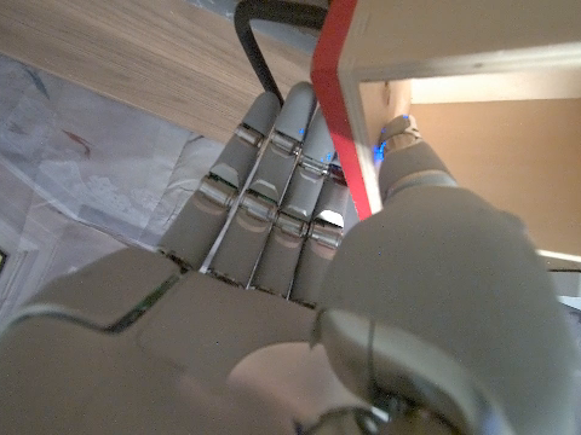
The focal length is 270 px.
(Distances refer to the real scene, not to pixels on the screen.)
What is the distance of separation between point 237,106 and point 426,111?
0.242 meters

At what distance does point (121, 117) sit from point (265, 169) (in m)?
0.455

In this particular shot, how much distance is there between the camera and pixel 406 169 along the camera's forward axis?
82mm

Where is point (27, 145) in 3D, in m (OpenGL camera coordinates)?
(-0.413, 0.104, -0.411)

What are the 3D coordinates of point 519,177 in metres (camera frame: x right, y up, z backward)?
(0.123, 0.020, -0.150)

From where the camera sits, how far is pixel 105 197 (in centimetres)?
42.0

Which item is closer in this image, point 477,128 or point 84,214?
point 477,128

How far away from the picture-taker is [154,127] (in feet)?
1.511

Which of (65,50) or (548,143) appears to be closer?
(548,143)

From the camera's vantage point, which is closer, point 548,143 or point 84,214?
point 548,143

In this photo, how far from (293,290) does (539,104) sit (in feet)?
0.570

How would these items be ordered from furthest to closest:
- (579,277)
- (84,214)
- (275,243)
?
1. (579,277)
2. (84,214)
3. (275,243)

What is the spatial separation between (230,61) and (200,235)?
24.3 centimetres

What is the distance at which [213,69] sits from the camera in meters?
0.301

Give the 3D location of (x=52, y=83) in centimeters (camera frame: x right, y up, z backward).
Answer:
(-39.3, 20.4, -43.7)

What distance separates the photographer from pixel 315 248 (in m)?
0.116

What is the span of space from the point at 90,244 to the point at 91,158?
0.423 feet

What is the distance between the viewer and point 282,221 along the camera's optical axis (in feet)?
0.377

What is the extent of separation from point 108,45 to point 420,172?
1.286 feet

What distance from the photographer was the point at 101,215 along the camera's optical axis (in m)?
0.414

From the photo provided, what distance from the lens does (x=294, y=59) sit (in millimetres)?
253

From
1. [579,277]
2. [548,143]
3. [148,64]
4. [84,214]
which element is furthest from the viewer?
[579,277]

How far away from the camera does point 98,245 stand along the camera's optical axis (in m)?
0.405
